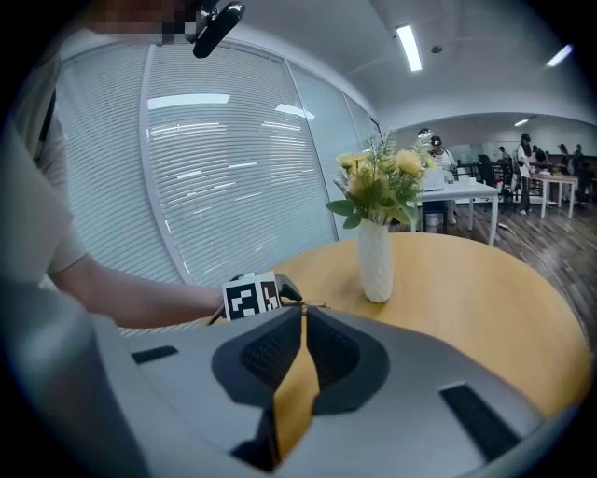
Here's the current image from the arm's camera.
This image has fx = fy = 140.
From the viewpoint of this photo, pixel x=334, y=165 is 1.218m away.
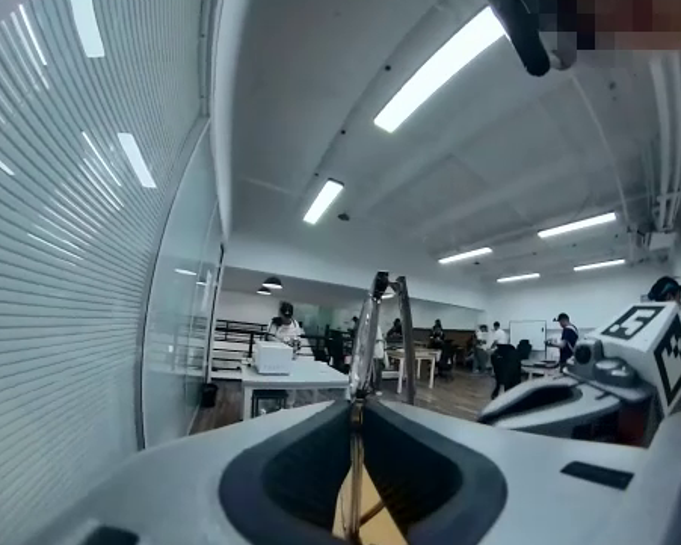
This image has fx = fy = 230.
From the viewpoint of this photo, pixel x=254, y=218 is 4.305m away.
